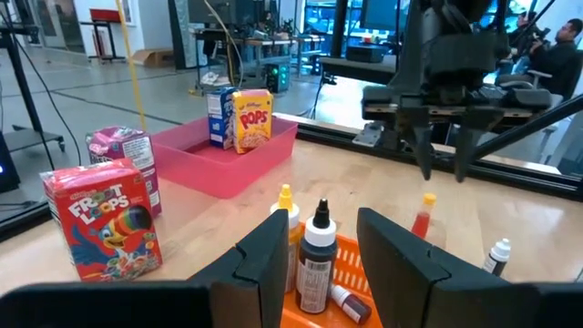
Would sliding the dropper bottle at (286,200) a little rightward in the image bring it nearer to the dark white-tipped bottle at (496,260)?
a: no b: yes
b: yes
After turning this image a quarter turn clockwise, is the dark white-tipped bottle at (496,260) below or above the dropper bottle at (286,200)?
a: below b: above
a: below
